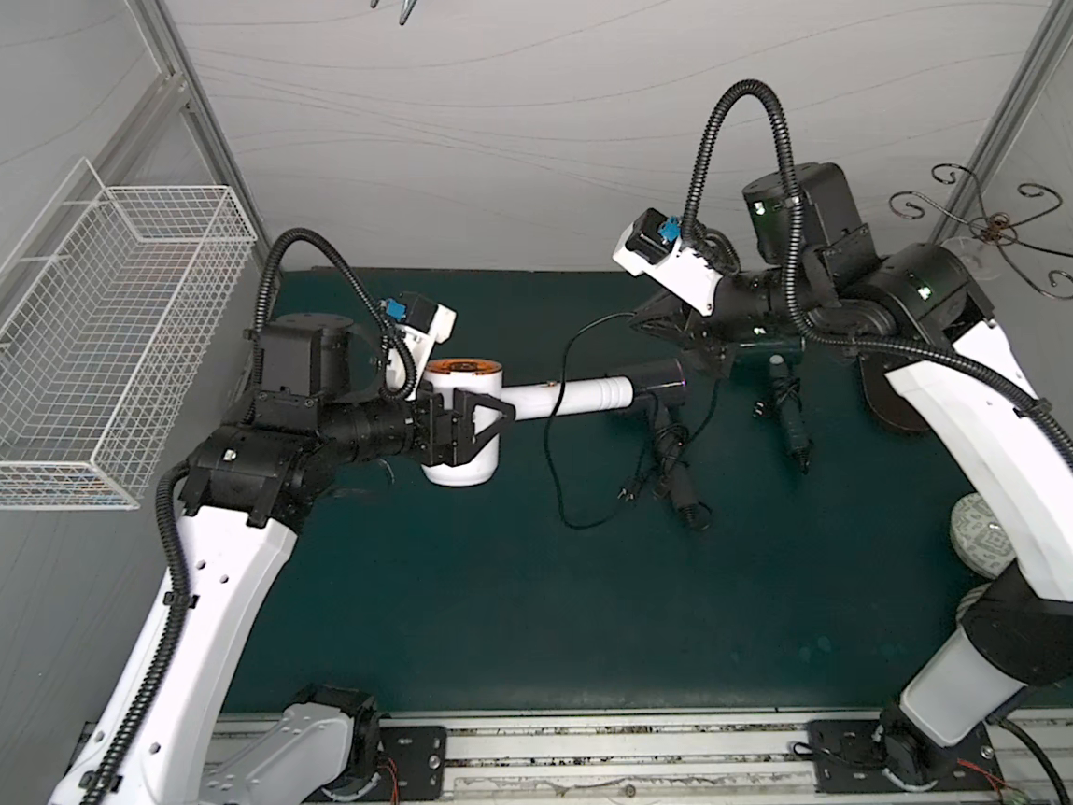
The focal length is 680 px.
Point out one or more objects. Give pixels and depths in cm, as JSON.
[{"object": "green hair dryer", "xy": [801, 435], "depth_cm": 99.2}, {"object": "grey hair dryer", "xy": [670, 433], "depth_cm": 97.8}, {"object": "white dryer black cord", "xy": [472, 601], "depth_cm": 85.1}, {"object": "grey dryer black cord", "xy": [625, 492], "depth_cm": 95.5}, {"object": "white wire basket", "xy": [67, 378], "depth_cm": 70.2}]
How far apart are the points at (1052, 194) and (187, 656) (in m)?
1.052
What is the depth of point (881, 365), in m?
0.455
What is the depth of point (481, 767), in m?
0.760
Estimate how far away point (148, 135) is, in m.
0.863
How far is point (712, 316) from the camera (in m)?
0.556
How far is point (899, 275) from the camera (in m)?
0.444
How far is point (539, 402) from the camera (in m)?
0.694
